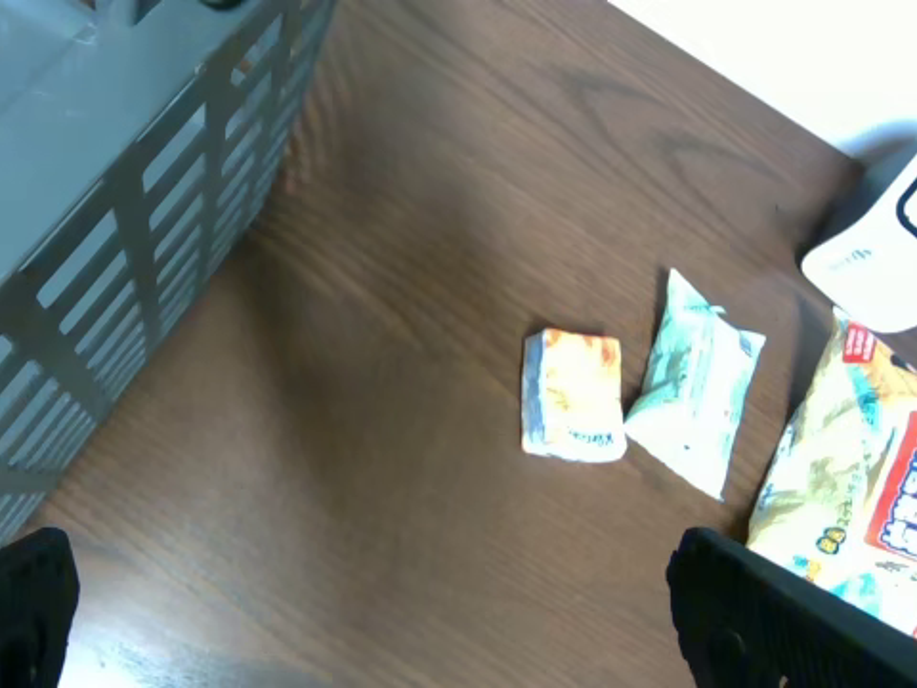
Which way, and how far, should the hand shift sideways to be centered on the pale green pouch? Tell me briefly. Roughly 18.6cm to the right for the pale green pouch.
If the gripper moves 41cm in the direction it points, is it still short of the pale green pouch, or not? No
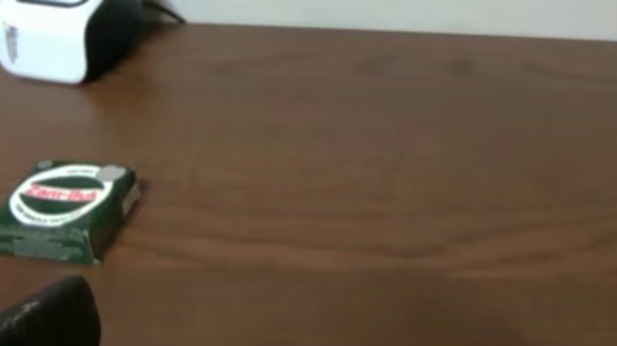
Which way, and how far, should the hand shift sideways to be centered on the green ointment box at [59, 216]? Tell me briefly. Roughly 17.6cm to the left for the green ointment box.
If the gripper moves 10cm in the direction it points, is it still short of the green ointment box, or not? Yes
